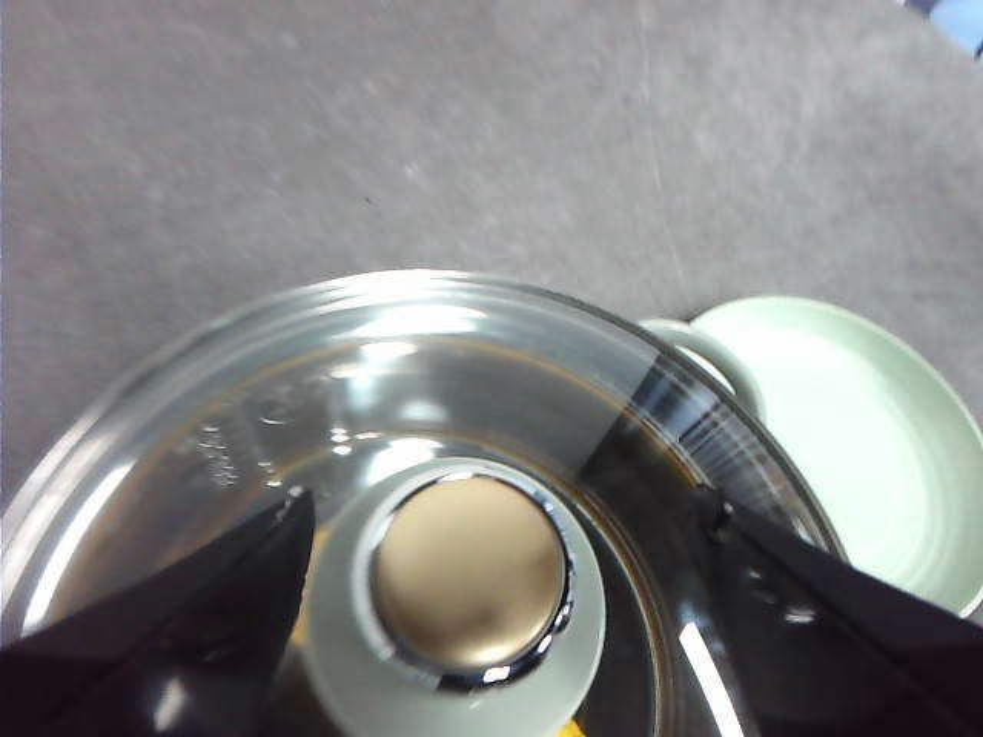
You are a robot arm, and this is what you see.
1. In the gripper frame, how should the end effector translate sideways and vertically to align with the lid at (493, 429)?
0.4 centimeters left, 4.7 centimeters down
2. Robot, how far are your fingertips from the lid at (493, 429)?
about 14.2 centimeters
